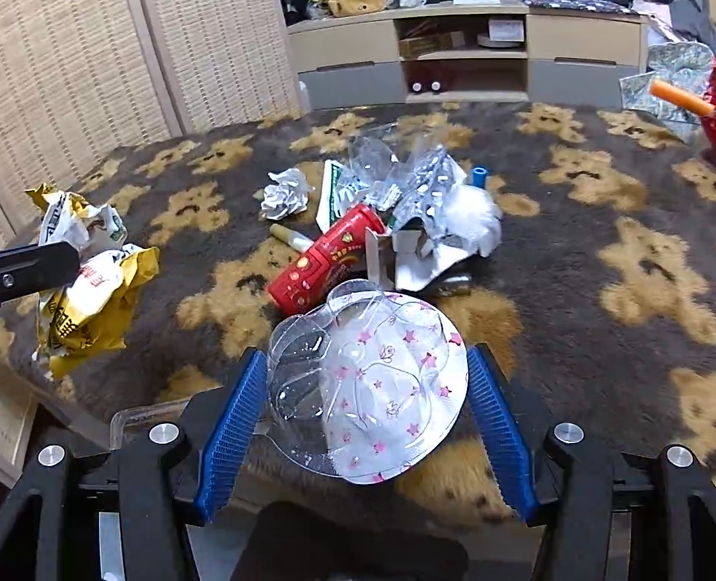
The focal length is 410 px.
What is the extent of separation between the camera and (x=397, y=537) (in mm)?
179

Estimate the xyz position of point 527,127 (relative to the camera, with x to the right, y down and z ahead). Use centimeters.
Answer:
(21.7, -20.4, 45.7)

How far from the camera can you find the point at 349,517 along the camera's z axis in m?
0.192

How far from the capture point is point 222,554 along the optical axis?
0.597ft

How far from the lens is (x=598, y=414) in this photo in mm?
188

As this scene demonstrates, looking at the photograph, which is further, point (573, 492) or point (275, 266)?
point (275, 266)

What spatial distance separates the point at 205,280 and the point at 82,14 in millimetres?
751

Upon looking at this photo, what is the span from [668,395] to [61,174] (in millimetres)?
1059

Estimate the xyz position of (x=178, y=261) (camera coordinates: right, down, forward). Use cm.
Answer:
(-17.6, -2.6, 37.0)

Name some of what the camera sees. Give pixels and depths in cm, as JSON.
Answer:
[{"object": "black bin", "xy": [343, 567], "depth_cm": 17.2}, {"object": "pink-star backing", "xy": [383, 389], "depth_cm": 11.9}]

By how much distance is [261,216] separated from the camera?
1.324ft

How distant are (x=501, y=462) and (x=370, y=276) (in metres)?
0.200

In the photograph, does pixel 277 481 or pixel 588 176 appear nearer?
pixel 277 481

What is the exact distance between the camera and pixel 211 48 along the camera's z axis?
84.0 centimetres

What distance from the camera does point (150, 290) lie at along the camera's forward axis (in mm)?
345

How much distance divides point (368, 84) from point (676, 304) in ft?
5.115

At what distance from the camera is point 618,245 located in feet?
0.904
